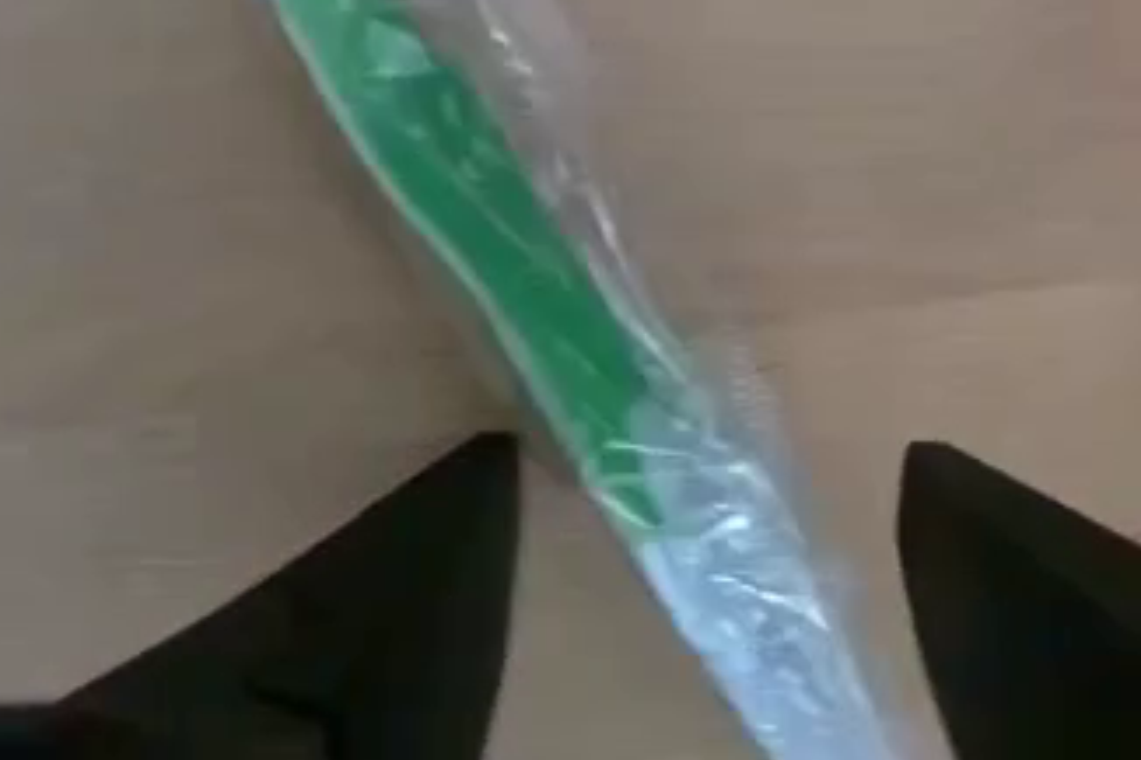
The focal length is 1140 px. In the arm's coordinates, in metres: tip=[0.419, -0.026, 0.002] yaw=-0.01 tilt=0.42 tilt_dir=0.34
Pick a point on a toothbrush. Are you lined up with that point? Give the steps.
Toothbrush: pixel (677, 481)
Where the gripper would land: (703, 485)
Gap right in the picture: about -0.004 m
Gap up in the picture: about 0.003 m
Picture right, in the arm's axes = (cos(yaw), sin(yaw)) = (cos(-0.01), sin(-0.01)) = (1.000, -0.010)
Picture up, in the arm's axes = (-sin(yaw), cos(yaw)) = (0.010, 1.000)
Move = gap right * picture right + gap up * picture up = -0.004 * (1.000, -0.010) + 0.003 * (0.010, 1.000) = (-0.004, 0.003) m
Target = tip + move = (0.419, -0.026) + (-0.004, 0.003) = (0.415, -0.023) m
Length of the move = sqrt((-0.004)^2 + 0.003^2) = 0.005 m
Lined up (within 0.02 m)? 0.005 < 0.02, so yes
